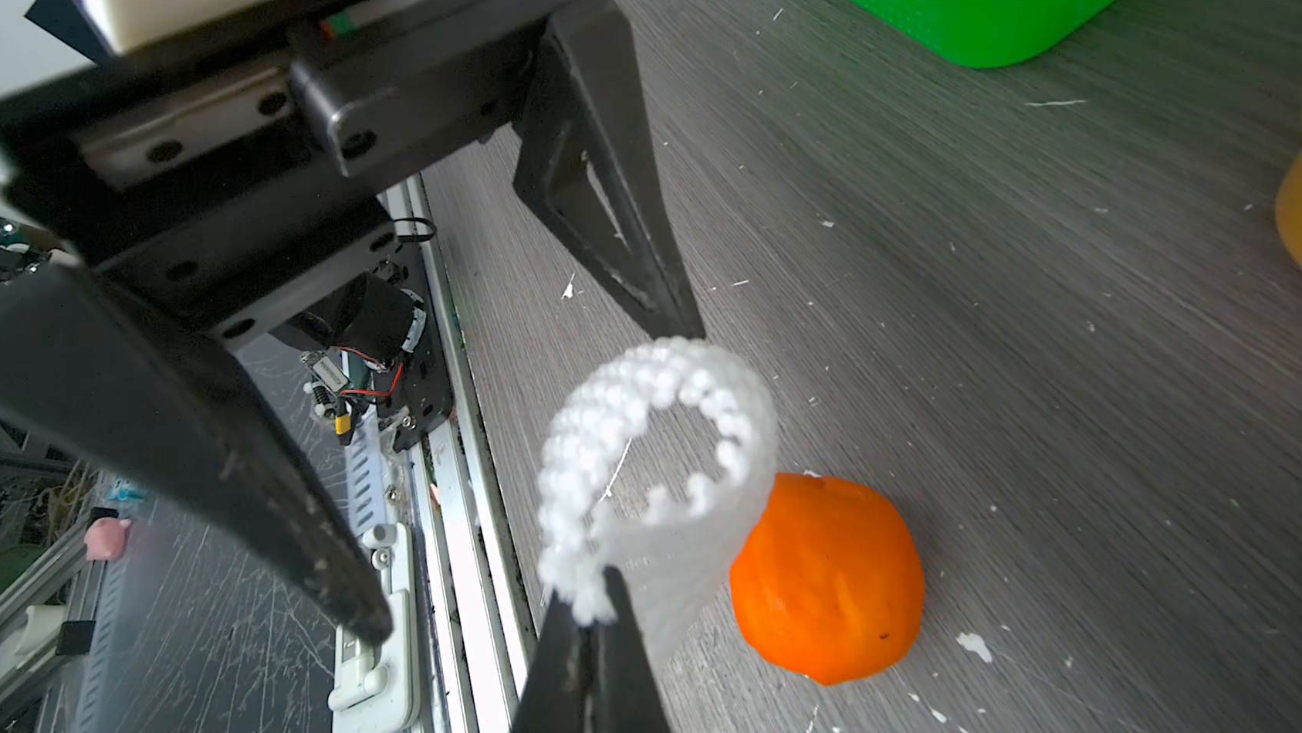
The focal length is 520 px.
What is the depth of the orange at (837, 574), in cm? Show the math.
Real size ≈ 6.7 cm
Edge pixels: (790, 670), (877, 494)
Size in pixels = √((877 - 790)² + (670 - 494)²) = 196 px
Depth = focal length · real size / size in pixels = 520 · 6.7 / 196 = 17.8 cm
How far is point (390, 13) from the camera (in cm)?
10.9
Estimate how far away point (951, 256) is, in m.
0.26
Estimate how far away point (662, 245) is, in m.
0.13
